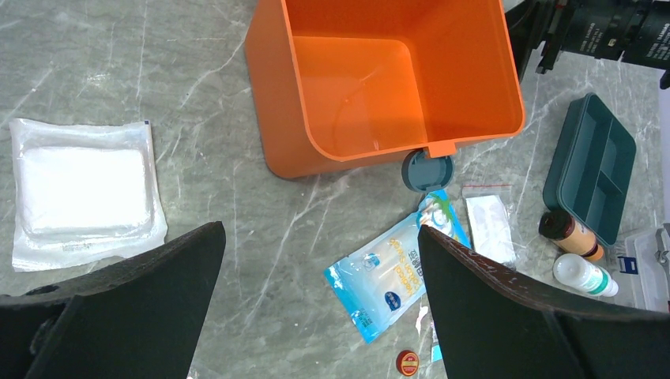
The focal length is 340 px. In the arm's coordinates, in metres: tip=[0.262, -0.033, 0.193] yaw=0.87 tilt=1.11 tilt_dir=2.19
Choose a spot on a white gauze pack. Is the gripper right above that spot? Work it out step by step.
White gauze pack: at (89, 209)
Spot straight below the gripper: (239, 239)
Error right in the picture ≈ -0.114 m
Error up in the picture ≈ 0.019 m
Picture right, in the arm's axes = (cos(yaw), sin(yaw)) = (cos(0.87), sin(0.87)) = (0.645, 0.764)
Picture up, in the arm's axes = (-sin(yaw), cos(yaw)) = (-0.764, 0.645)
Move = error right · picture right + error up · picture up = -0.114 · (0.645, 0.764) + 0.019 · (-0.764, 0.645) = (-0.088, -0.075) m
Goal = tip + move = (0.262, -0.033) + (-0.088, -0.075) = (0.174, -0.108) m
Distance to move = √((-0.088)² + (-0.075)²) = 0.116 m
Lined up (within 0.02 m)? 0.116 ≥ 0.02, so no
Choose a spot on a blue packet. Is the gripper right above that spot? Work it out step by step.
Blue packet: at (375, 276)
Spot straight below the gripper: (239, 239)
Error right in the picture ≈ 0.139 m
Error up in the picture ≈ -0.036 m
Picture right, in the arm's axes = (cos(yaw), sin(yaw)) = (cos(0.87), sin(0.87)) = (0.645, 0.764)
Picture up, in the arm's axes = (-sin(yaw), cos(yaw)) = (-0.764, 0.645)
Move = error right · picture right + error up · picture up = 0.139 · (0.645, 0.764) + (-0.036) · (-0.764, 0.645) = (0.117, 0.083) m
Goal = tip + move = (0.262, -0.033) + (0.117, 0.083) = (0.379, 0.050) m
Distance to move = √(0.117² + 0.083²) = 0.143 m
Lined up (within 0.02 m)? 0.143 ≥ 0.02, so no
